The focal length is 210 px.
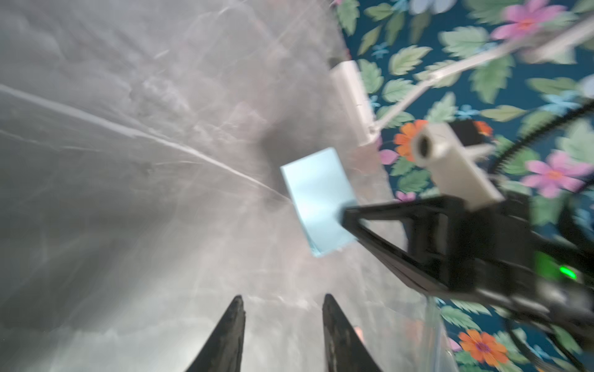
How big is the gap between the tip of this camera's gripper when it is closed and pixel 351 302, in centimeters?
21.9

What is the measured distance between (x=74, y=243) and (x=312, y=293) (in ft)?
0.644

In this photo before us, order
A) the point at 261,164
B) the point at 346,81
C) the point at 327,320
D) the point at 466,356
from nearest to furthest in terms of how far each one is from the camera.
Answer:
the point at 327,320 < the point at 261,164 < the point at 346,81 < the point at 466,356

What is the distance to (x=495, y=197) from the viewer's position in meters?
0.120

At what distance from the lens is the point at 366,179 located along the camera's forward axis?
38.9 centimetres

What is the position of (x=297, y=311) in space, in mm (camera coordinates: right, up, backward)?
(10, -114, -203)

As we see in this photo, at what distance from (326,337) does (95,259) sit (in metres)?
0.123

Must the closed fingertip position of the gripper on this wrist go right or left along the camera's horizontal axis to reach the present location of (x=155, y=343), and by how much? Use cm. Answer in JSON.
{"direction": "left", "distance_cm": 7.6}

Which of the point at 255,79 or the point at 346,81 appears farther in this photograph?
the point at 346,81

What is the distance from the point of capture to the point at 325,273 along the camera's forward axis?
24.6cm

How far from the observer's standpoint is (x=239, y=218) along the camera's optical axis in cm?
17.7

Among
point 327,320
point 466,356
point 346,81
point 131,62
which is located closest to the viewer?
point 327,320

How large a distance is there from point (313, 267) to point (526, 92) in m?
0.475

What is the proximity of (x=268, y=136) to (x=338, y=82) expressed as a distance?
0.220m

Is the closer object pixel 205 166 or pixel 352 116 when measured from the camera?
pixel 205 166

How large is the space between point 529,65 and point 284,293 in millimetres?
525

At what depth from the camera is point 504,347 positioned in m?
0.499

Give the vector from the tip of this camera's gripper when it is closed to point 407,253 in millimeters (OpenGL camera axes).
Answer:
(78, 10, -39)

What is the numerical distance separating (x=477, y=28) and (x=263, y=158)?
0.462 m

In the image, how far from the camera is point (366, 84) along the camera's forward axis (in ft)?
1.627

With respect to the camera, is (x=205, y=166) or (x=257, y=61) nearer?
(x=205, y=166)

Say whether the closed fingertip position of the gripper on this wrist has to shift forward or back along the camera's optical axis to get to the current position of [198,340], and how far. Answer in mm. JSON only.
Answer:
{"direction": "forward", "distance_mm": 42}

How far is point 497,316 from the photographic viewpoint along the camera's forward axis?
19.26 inches

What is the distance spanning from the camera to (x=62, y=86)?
0.114m

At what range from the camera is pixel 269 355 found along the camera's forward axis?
0.563 feet

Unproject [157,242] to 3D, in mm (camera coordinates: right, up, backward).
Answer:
(-81, -33, -131)

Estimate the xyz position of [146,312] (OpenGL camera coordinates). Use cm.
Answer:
(-8.1, -6.8, -12.0)
